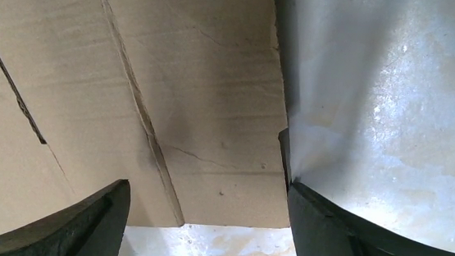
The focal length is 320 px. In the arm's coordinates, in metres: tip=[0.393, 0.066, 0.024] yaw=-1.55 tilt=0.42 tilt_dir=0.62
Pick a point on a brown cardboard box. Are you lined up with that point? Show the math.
Brown cardboard box: at (137, 52)
Spot straight below the gripper: (211, 176)
Gap right in the image ≈ -0.031 m
Gap up in the image ≈ 0.060 m
Image right, in the arm's axes = (cos(yaw), sin(yaw)) = (cos(-1.55), sin(-1.55)) = (0.021, -1.000)
Image up, in the arm's axes = (-sin(yaw), cos(yaw)) = (1.000, 0.021)
Move = gap right × image right + gap up × image up = -0.031 × (0.021, -1.000) + 0.060 × (1.000, 0.021) = (0.059, 0.032) m
Goal = tip + move = (0.393, 0.066) + (0.059, 0.032) = (0.452, 0.098) m
Distance to move = √(0.059² + 0.032²) = 0.067 m
Lined up (within 0.02 m)? 0.067 ≥ 0.02, so no
